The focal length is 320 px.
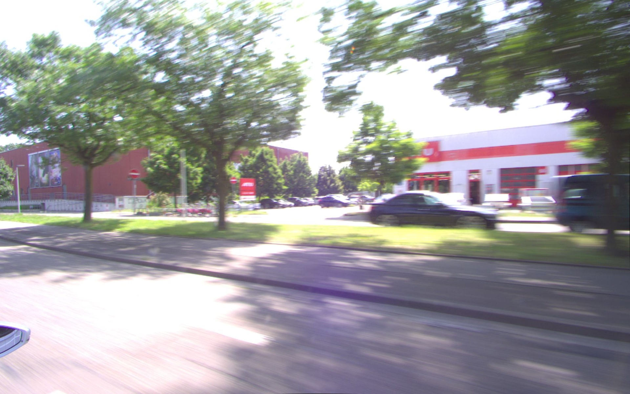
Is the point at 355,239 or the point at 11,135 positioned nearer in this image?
the point at 355,239

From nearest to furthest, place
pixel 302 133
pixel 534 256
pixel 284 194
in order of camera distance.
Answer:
1. pixel 534 256
2. pixel 302 133
3. pixel 284 194

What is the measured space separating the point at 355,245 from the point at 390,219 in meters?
3.91

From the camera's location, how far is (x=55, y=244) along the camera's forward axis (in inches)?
461

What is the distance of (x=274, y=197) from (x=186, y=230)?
40803 millimetres

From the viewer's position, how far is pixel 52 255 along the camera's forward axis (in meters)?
9.89

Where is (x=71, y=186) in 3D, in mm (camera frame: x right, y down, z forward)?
(-40943, -2739, 54056)

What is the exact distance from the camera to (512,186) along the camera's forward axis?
29713 mm

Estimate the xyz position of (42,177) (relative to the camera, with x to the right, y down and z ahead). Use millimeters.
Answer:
(-51244, -4629, 60394)

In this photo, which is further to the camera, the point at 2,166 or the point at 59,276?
the point at 2,166

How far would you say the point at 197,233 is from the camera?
12309 millimetres

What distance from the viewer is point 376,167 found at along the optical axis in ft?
69.5

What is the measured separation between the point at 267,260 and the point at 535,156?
98.1 ft

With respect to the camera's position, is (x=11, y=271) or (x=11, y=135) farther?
(x=11, y=135)

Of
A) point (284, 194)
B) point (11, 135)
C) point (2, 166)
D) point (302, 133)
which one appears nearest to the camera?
point (302, 133)

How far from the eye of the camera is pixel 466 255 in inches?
283

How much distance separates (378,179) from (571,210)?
1311 centimetres

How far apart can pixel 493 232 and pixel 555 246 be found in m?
2.26

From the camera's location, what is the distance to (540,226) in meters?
13.9

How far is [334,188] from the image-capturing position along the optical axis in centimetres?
6815

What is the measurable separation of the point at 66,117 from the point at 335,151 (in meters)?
14.7

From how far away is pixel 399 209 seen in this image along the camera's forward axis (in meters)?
11.9

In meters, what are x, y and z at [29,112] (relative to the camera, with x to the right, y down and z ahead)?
(-13.00, -3.94, 14.62)
